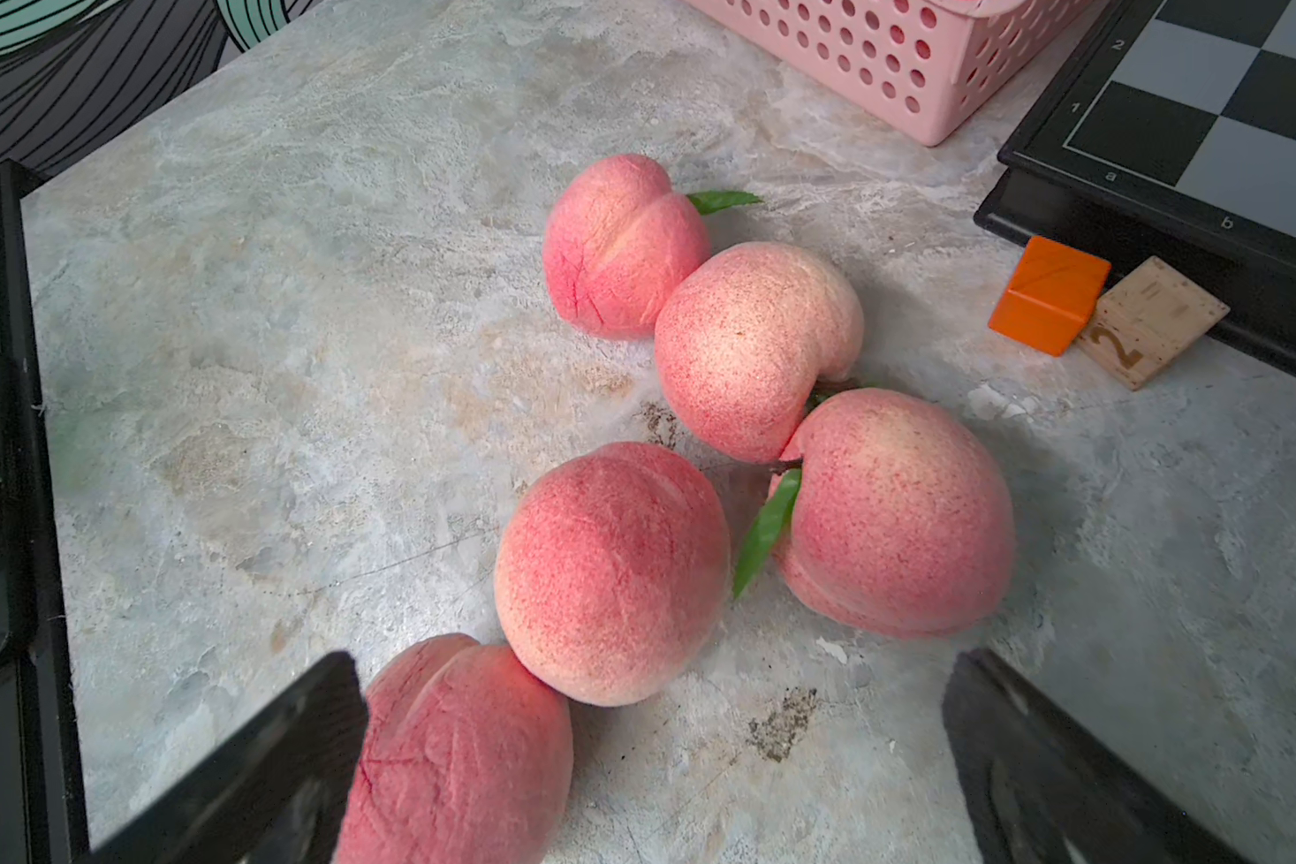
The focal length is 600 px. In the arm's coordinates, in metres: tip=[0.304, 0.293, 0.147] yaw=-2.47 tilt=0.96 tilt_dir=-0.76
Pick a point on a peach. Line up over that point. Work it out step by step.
Peach: pixel (618, 545)
Going straight down, the gripper lands at: (725, 680)
Gap right in the image ≈ -0.022 m
Gap up in the image ≈ 0.033 m
Image right, in the arm's axes = (cos(yaw), sin(yaw)) = (cos(-2.47), sin(-2.47)) = (-0.783, -0.622)
Image up, in the arm's axes = (-sin(yaw), cos(yaw)) = (0.622, -0.783)
Move = gap right × image right + gap up × image up = -0.022 × (-0.783, -0.622) + 0.033 × (0.622, -0.783) = (0.038, -0.012) m
Target = tip + move = (0.304, 0.293) + (0.038, -0.012) = (0.342, 0.281) m
Distance to move = √(0.038² + (-0.012)²) = 0.040 m
Lined up to begin with (within 0.02 m)? 0.040 ≥ 0.02, so no
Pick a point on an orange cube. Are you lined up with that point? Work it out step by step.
Orange cube: pixel (1048, 302)
Going straight down, the gripper lands at: (725, 680)
Gap right in the image ≈ 0.133 m
Gap up in the image ≈ 0.121 m
Image right, in the arm's axes = (cos(yaw), sin(yaw)) = (cos(-2.47), sin(-2.47)) = (-0.783, -0.622)
Image up, in the arm's axes = (-sin(yaw), cos(yaw)) = (0.622, -0.783)
Move = gap right × image right + gap up × image up = 0.133 × (-0.783, -0.622) + 0.121 × (0.622, -0.783) = (-0.029, -0.177) m
Target = tip + move = (0.304, 0.293) + (-0.029, -0.177) = (0.275, 0.116) m
Distance to move = √((-0.029)² + (-0.177)²) = 0.179 m
Lined up (within 0.02 m)? 0.179 ≥ 0.02, so no
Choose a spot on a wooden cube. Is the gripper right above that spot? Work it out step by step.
Wooden cube: pixel (1154, 314)
Going straight down, the gripper lands at: (725, 680)
Gap right in the image ≈ 0.165 m
Gap up in the image ≈ 0.111 m
Image right, in the arm's axes = (cos(yaw), sin(yaw)) = (cos(-2.47), sin(-2.47)) = (-0.783, -0.622)
Image up, in the arm's axes = (-sin(yaw), cos(yaw)) = (0.622, -0.783)
Move = gap right × image right + gap up × image up = 0.165 × (-0.783, -0.622) + 0.111 × (0.622, -0.783) = (-0.060, -0.190) m
Target = tip + move = (0.304, 0.293) + (-0.060, -0.190) = (0.244, 0.103) m
Distance to move = √((-0.060)² + (-0.190)²) = 0.199 m
Lined up (within 0.02 m)? 0.199 ≥ 0.02, so no
